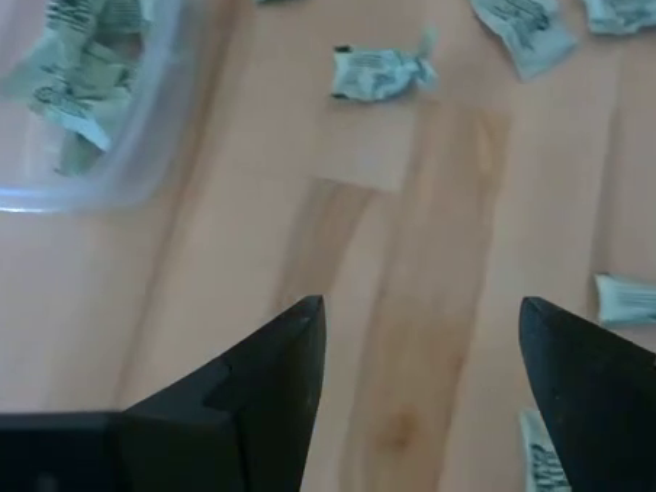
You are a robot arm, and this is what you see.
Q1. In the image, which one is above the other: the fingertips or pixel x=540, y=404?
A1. the fingertips

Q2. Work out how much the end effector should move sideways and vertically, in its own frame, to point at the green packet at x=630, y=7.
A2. 10.5 cm right / 8.1 cm up

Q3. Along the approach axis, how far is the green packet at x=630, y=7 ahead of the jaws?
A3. 14.4 cm

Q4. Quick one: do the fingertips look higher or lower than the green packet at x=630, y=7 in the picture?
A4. lower

